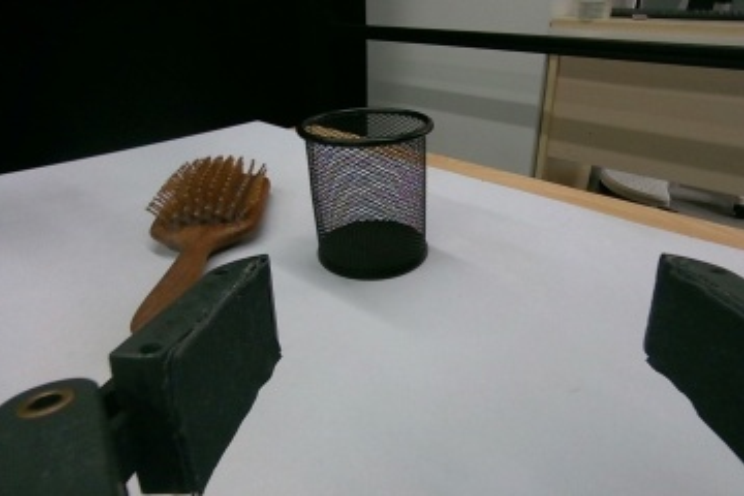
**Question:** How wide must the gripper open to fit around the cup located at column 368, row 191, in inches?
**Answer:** ~3.1 in.

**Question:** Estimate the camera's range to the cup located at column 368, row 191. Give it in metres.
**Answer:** ~0.285 m.

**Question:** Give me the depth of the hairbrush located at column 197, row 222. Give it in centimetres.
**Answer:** ~34.6 cm.

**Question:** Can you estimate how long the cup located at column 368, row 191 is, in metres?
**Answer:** ~0.126 m.

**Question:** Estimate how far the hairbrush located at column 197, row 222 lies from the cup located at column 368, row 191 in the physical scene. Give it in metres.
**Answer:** ~0.154 m.

